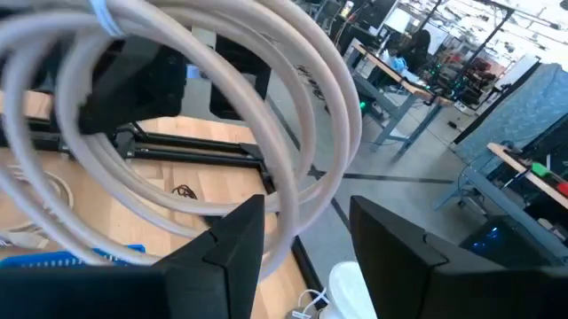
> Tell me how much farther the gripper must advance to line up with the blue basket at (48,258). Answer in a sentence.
The axial distance from the jaws to the blue basket at (48,258) is 7.6 in.
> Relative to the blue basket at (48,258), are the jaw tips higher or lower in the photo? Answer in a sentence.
The jaw tips are higher in the photo.
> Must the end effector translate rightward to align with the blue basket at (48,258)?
no
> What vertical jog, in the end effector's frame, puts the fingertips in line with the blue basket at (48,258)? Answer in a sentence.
The up/down offset of the blue basket at (48,258) from the tool axis, in the tool frame, is 7.4 in down.
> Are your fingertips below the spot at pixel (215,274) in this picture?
No.
